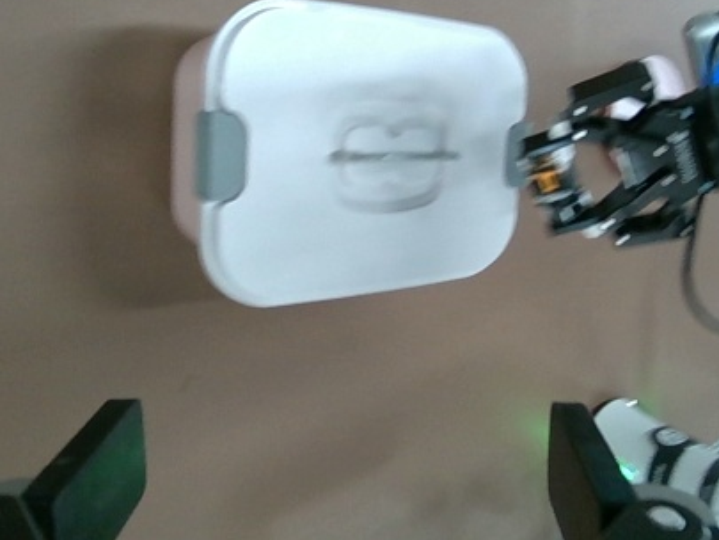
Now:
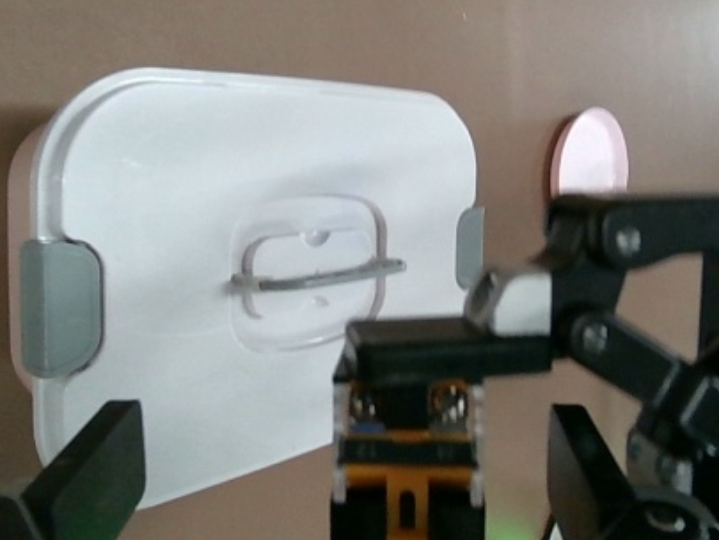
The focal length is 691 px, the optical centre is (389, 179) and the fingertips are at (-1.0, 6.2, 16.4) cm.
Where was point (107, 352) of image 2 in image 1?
[248, 190]
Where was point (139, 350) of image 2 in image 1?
[269, 192]
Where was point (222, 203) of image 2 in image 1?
[328, 98]
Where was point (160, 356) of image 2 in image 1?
[283, 199]
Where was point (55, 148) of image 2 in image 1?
[220, 48]
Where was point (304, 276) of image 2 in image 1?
[384, 156]
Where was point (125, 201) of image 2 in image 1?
[264, 90]
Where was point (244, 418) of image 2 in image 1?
[337, 254]
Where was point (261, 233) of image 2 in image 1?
[354, 123]
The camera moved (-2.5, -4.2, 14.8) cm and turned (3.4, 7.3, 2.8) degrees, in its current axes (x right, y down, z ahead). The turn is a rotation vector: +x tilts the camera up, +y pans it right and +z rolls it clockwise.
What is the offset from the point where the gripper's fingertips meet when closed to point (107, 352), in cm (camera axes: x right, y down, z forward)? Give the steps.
Match in image 1: (248, 190)
Lens distortion: small
Without the rotation = (248, 190) rotated by (-3.4, -7.3, -2.8) degrees = (155, 242)
Disparity in y = 242 - 352 = -110 px
Pixels from centre = 242 - 179 = 63 px
Depth = (focal length * move down - pixels from centre * move ahead) / disparity = (691 * (-4.2) - 63 * 14.8) / (-110) = (-2902.2 - 932.4) / (-110) = -3834.6 / (-110) = 34.9 cm
Right of the camera = (x - centre x) * depth / focal length = (107 - 389) * 34.9 / 691 = -14.2 cm
Down from the camera = (y - centre y) * depth / focal length = (352 - 179) * 34.9 / 691 = 8.7 cm
Offset = (right, down, depth) - fingertips = (-14.2, 8.7, 34.9) - (-1.0, 6.2, 16.4) = (-13.2, 2.5, 18.5) cm
Between the fingers? no
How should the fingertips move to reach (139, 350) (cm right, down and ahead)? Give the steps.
Match in image 1: (269, 192)
Lens distortion: small
Without the rotation = (269, 192) rotated by (-3.4, -7.3, -2.8) degrees = (177, 242)
Disparity in y = 242 - 350 = -108 px
Pixels from centre = 242 - 179 = 63 px
Depth = (focal length * move down - pixels from centre * move ahead) / disparity = (691 * (-4.2) - 63 * 14.8) / (-108) = (-2902.2 - 932.4) / (-108) = -3834.6 / (-108) = 35.5 cm
Right of the camera = (x - centre x) * depth / focal length = (139 - 389) * 35.5 / 691 = -12.8 cm
Down from the camera = (y - centre y) * depth / focal length = (350 - 179) * 35.5 / 691 = 8.8 cm
Offset = (right, down, depth) - fingertips = (-12.8, 8.8, 35.5) - (-1.0, 6.2, 16.4) = (-11.8, 2.6, 19.1) cm
Between the fingers? no
